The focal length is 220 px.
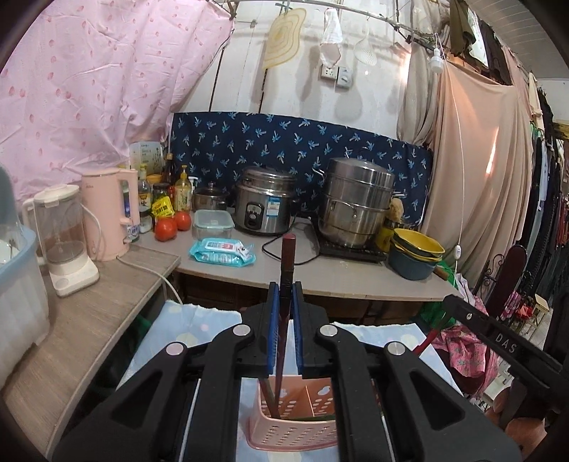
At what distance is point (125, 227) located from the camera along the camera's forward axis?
0.509 metres

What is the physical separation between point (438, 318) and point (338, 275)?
588 millimetres

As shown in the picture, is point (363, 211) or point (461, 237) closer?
point (363, 211)

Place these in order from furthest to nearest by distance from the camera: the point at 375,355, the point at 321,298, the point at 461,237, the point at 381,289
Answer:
the point at 461,237
the point at 321,298
the point at 381,289
the point at 375,355

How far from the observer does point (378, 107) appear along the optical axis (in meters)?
1.048

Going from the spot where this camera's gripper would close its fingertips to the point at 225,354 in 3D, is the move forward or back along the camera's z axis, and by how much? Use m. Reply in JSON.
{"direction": "back", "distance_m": 0.068}

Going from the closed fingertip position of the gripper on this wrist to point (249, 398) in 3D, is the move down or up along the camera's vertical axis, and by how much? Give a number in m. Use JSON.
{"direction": "down", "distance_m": 0.245}

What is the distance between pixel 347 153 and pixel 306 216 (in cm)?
41.0

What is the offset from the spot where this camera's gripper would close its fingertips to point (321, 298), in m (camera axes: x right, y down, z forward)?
(0.123, 0.192, 0.572)

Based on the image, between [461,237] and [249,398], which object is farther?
[461,237]

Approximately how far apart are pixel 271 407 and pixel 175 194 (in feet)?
3.112

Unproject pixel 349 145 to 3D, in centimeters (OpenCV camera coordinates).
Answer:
(32.5, -43.0, 101.5)

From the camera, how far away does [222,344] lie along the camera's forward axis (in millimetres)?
67

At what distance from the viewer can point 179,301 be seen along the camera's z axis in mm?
480

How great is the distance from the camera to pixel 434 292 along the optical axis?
67.0 cm

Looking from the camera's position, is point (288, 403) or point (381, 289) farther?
point (381, 289)

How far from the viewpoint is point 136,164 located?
2.632 ft

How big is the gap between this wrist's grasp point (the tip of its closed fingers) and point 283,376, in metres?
0.150

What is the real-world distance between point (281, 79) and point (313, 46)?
0.302 metres

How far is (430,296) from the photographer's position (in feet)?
2.112

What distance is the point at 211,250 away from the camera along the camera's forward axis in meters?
0.635

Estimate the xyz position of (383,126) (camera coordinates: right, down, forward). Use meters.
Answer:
(0.575, -0.611, 1.086)

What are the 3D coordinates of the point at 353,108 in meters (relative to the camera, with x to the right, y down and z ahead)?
(0.387, -0.687, 1.055)

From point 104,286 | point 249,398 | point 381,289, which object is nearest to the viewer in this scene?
point 249,398

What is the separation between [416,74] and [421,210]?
2.680ft

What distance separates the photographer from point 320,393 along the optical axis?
0.760 feet

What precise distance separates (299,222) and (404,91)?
104.5 centimetres
